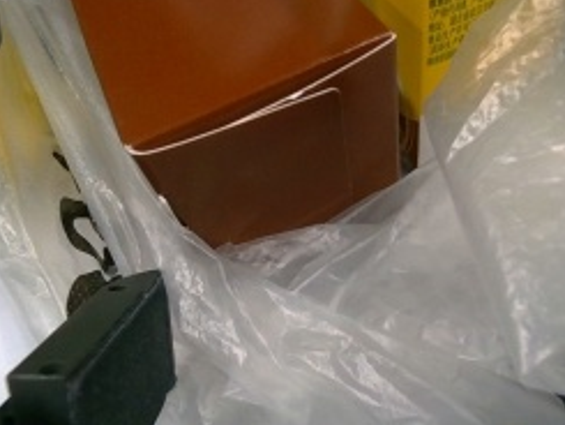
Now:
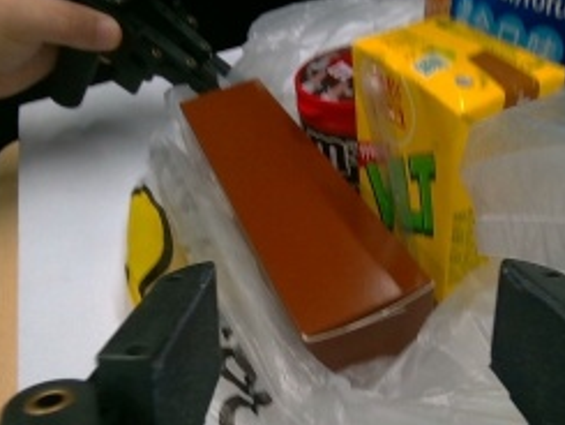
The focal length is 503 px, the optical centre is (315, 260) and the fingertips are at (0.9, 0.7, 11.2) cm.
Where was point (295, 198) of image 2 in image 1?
out of view
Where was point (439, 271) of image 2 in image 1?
[410, 32]
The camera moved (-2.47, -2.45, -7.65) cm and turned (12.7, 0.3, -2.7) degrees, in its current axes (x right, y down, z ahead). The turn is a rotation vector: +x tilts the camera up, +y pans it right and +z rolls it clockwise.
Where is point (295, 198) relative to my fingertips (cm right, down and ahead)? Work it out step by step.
In image 1: out of view, so can't triangulate
Estimated depth ≈ 20.7 cm
Right of the camera = (x - centre x) * depth / focal length = (295 - 315) * 20.7 / 503 = -0.8 cm
Down from the camera = (y - centre y) * depth / focal length = (198 - 260) * 20.7 / 503 = -2.6 cm
From the fingertips = (right, down, depth) - fingertips = (-0.8, -2.6, 20.7) - (0.9, 0.7, 11.2) = (-1.7, -3.3, 9.5) cm
Between the fingers? no
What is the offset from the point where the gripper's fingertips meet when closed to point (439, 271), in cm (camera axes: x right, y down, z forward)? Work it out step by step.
In image 1: (410, 32)
Lens distortion: small
Without the rotation = (410, 32) rotated by (-12.7, -0.3, 2.7) degrees = (408, 160)
Shift in y = 160 - 271 = -111 px
Pixels from centre = 160 - 260 = -100 px
Depth = (focal length * move down - pixels from centre * move ahead) / shift = (503 * (-2.45) - (-100) * (-7.65)) / (-111) = (-1232.35 - 765) / (-111) = -1997.35 / (-111) = 18.0 cm
Right of the camera = (x - centre x) * depth / focal length = (439 - 315) * 18.0 / 503 = 4.4 cm
Down from the camera = (y - centre y) * depth / focal length = (271 - 260) * 18.0 / 503 = 0.4 cm
From the fingertips = (right, down, depth) - fingertips = (4.4, 0.4, 18.0) - (0.9, 0.7, 11.2) = (3.5, -0.3, 6.8) cm
Between the fingers? no
